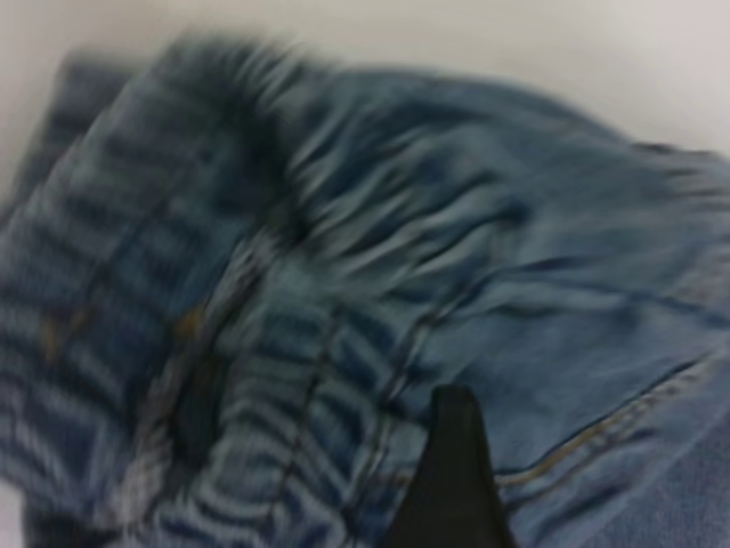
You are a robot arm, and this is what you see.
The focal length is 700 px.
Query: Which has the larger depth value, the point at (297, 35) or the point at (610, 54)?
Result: point at (610, 54)
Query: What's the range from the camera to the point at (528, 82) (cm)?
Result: 23.9
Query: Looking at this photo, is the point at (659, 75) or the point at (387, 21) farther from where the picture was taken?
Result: point at (659, 75)
